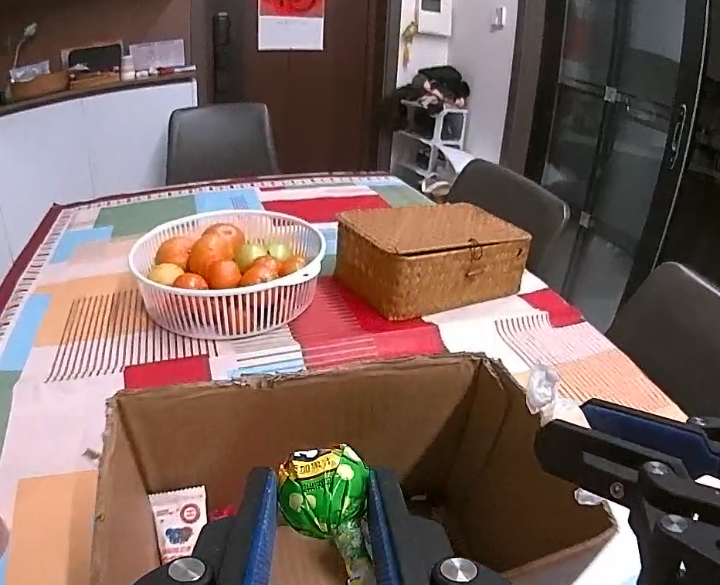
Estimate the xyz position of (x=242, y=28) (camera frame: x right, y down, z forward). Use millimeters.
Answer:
(-536, -1319, 2039)

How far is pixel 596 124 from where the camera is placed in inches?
61.88

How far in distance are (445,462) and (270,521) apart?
0.264 m

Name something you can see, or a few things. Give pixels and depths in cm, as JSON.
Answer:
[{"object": "open cardboard box", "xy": [451, 431], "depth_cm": 32.0}, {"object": "white fruit basket", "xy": [229, 304], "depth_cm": 51.0}, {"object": "lidded wicker box", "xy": [432, 257], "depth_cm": 58.3}, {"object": "green foil-wrapped lollipop", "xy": [324, 493], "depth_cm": 11.0}]

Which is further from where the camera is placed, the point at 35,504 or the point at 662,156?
the point at 662,156

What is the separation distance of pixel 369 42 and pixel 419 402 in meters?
2.435

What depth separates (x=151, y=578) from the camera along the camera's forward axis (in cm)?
6.6

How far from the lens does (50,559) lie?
0.267 meters

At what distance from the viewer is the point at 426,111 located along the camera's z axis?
2.129 m

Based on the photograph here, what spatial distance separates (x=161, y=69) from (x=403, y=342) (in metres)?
1.835

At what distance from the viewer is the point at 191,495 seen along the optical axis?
27.0 centimetres

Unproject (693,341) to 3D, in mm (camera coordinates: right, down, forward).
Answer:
(503, 52, 586)

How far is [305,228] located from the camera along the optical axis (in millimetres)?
673

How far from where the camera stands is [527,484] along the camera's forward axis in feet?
0.841

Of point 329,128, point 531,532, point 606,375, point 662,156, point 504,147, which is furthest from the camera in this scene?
point 329,128

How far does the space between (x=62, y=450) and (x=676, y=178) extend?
1660 millimetres

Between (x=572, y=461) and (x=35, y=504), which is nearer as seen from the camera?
(x=572, y=461)

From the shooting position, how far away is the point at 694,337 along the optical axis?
1.923 feet
